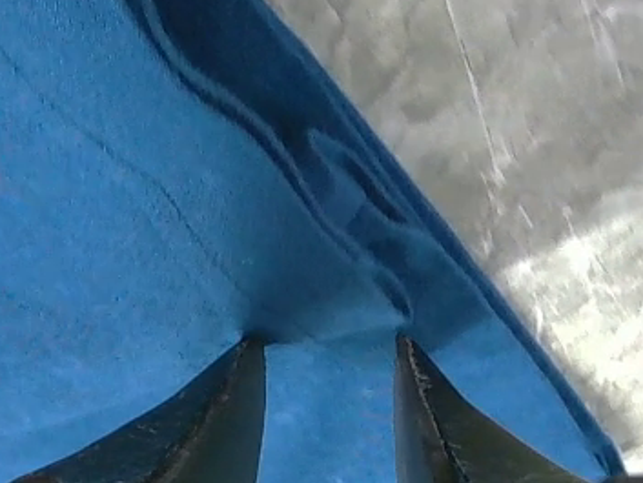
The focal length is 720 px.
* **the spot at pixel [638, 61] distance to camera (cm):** 11.4
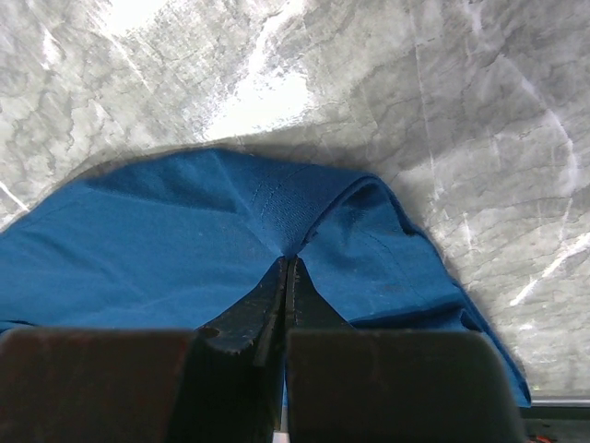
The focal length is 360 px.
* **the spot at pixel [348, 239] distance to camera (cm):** 18.7
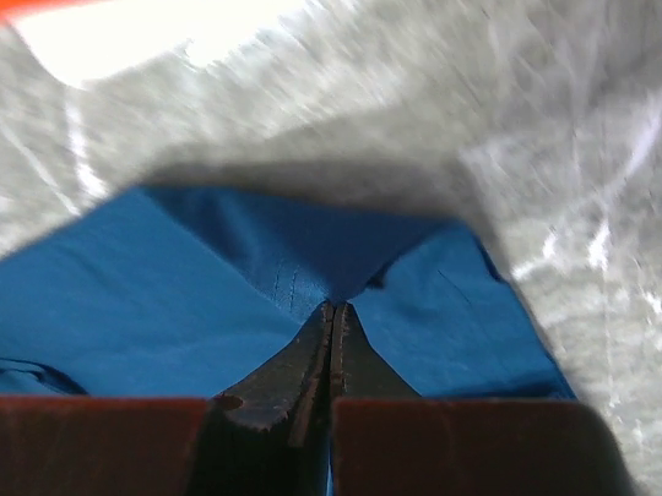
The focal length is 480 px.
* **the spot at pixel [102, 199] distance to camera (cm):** 23.4
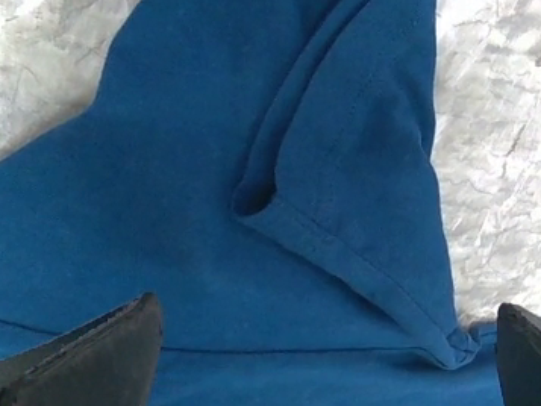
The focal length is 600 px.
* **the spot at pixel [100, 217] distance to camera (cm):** 18.8
